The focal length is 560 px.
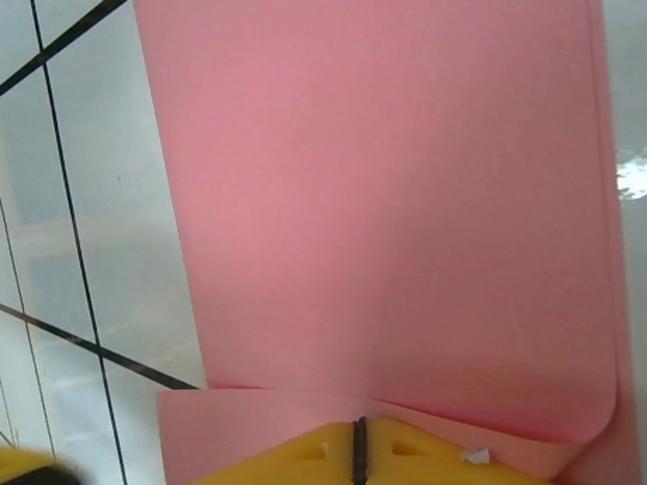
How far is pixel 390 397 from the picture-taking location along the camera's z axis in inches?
3.53

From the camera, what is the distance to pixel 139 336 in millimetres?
166

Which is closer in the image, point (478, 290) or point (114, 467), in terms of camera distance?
point (478, 290)

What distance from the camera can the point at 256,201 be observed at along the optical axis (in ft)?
0.35

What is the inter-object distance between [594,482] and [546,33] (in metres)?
0.05

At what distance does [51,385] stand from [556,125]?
263mm

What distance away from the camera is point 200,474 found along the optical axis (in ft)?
0.46

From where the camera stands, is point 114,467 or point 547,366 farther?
point 114,467

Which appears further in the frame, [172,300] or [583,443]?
[172,300]

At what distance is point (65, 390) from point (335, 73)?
0.21 metres

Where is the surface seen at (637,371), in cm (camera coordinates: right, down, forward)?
(3.5, 1.4, 5.9)

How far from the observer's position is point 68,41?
6.51 inches

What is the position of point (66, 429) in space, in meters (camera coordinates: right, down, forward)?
(-0.115, 0.084, 0.254)

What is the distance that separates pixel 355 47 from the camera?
81 millimetres

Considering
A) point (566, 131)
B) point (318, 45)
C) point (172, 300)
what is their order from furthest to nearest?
point (172, 300)
point (318, 45)
point (566, 131)

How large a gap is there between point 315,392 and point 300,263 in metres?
0.03

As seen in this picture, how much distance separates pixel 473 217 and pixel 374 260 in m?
0.02

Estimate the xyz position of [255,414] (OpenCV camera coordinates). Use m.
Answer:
(-0.015, 0.037, 0.120)

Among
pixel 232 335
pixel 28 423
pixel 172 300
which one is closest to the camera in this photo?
pixel 232 335

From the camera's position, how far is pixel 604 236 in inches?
2.33

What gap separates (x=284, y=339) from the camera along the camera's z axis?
0.355 ft

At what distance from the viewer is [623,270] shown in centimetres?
5.9
